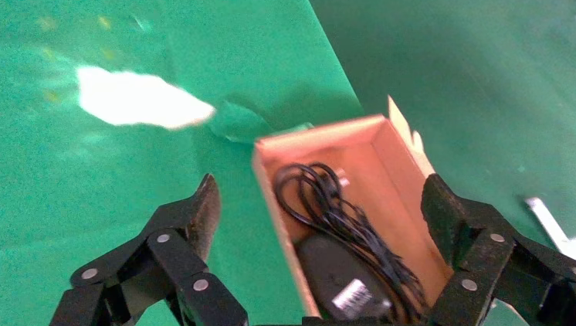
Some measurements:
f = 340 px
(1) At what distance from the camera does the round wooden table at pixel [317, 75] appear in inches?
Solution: Round wooden table not visible
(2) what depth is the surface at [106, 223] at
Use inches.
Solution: 13.9 inches
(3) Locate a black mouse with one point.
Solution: [337, 273]
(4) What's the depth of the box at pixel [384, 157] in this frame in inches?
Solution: 18.3 inches
